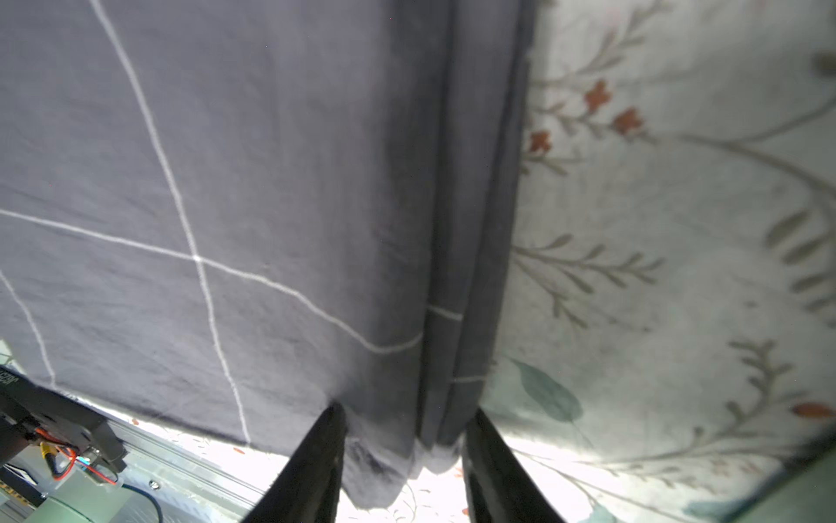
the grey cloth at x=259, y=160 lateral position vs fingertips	left 3 centimeters
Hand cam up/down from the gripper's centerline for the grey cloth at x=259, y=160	up
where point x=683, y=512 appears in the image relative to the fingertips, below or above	below
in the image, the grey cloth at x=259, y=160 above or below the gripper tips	above
